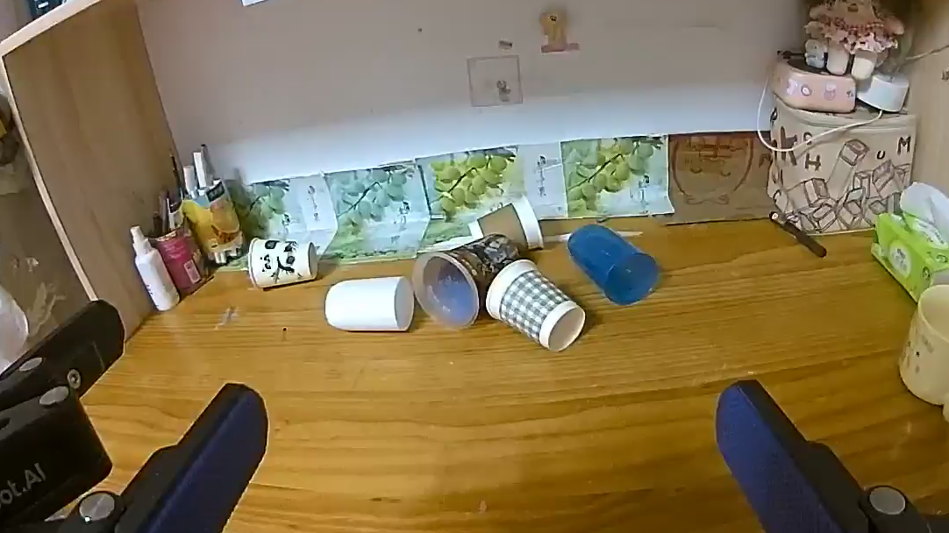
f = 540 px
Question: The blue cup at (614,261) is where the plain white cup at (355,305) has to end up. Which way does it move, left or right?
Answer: Right

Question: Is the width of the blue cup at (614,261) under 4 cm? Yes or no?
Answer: No

